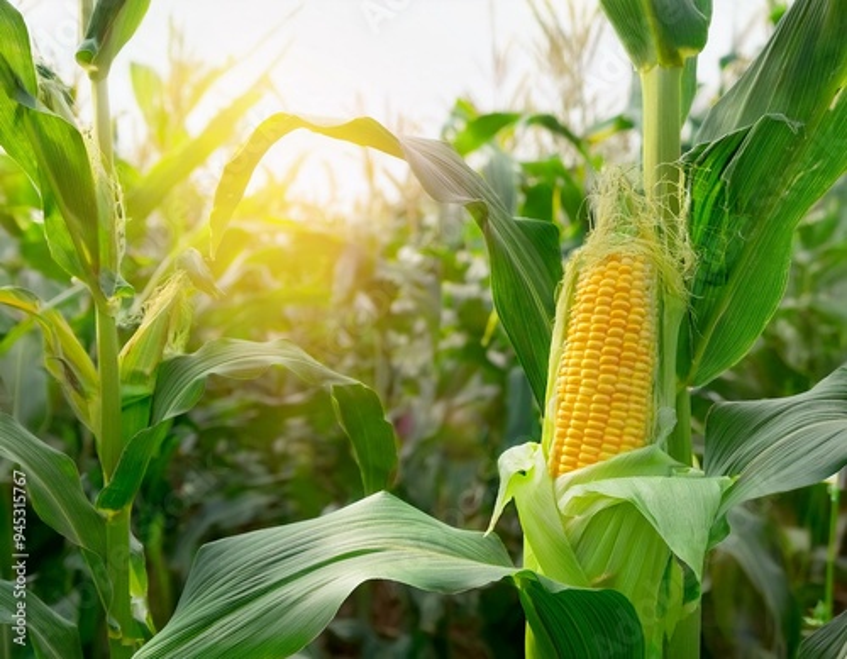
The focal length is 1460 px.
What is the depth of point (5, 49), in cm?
82.0
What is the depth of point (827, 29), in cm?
81.7
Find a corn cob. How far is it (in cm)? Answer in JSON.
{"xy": [615, 334], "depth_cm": 78.5}
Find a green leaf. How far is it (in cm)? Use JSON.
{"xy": [448, 185], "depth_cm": 83.3}
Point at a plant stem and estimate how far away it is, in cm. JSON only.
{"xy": [114, 420], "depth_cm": 88.5}
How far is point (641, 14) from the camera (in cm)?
82.5
